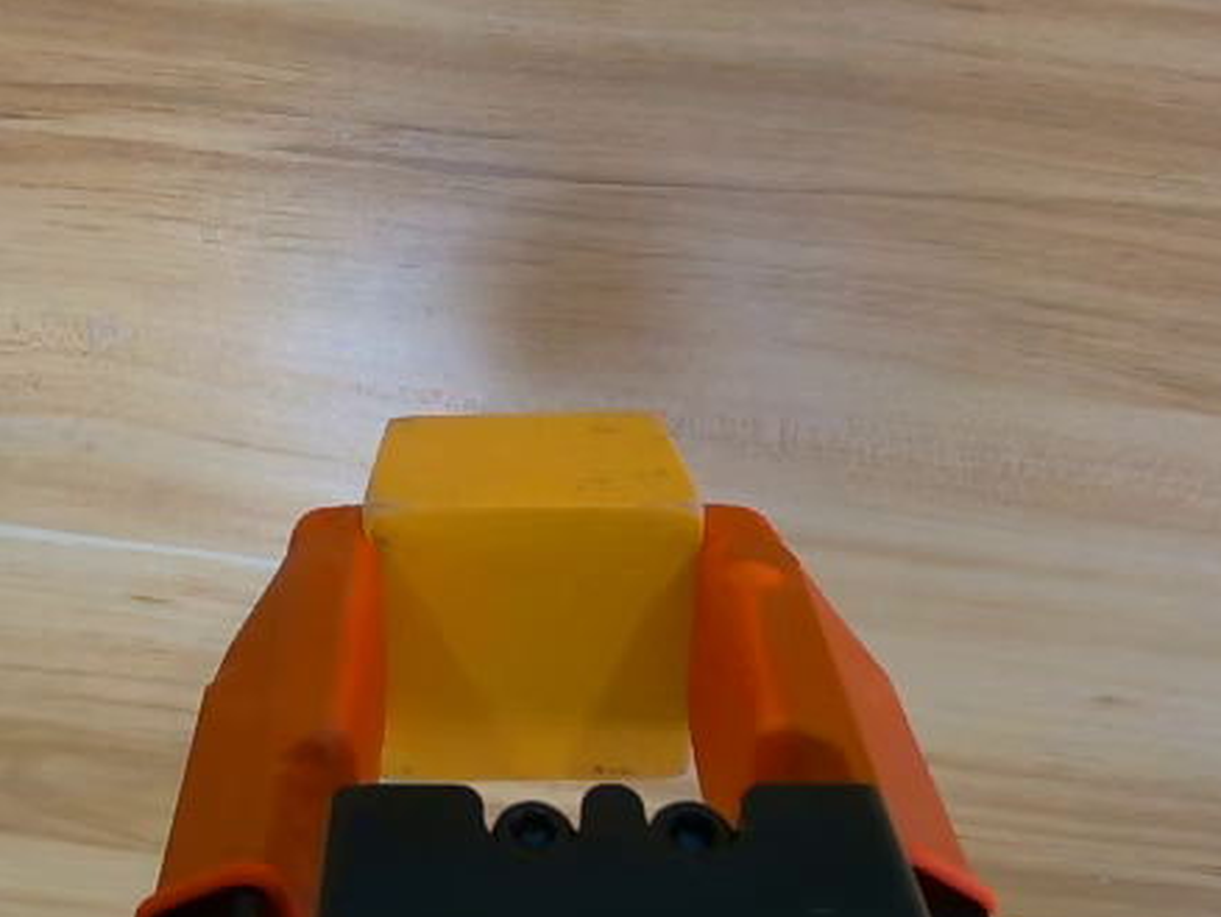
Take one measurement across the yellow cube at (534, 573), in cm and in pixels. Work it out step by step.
Actual span: about 4.9 cm
Edges: (532, 417), (537, 777)
Span in pixels = sqrt((537 - 532)^2 + (777 - 417)^2) = 360 px
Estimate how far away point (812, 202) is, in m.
0.229
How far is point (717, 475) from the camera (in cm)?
25.0
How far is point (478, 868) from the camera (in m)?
0.076
